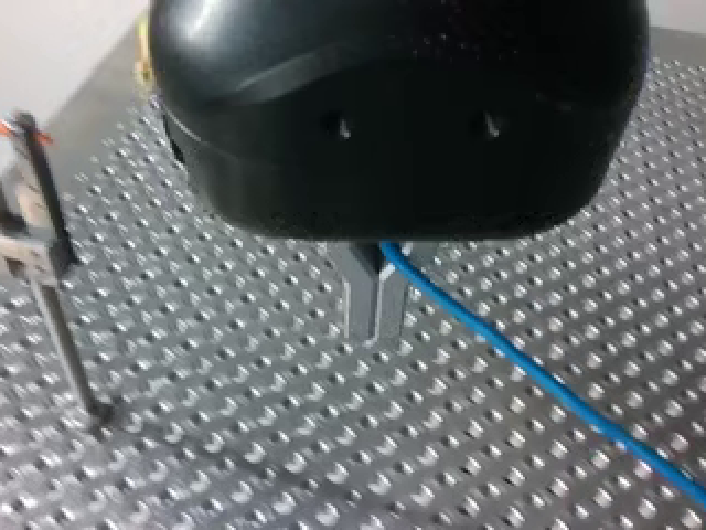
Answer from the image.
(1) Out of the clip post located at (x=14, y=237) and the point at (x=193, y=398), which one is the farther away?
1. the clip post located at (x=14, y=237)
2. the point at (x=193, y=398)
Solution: 2
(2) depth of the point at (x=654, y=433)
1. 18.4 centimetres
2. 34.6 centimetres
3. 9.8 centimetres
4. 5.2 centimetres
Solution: 2
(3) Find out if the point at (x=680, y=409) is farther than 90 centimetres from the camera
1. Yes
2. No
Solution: 2
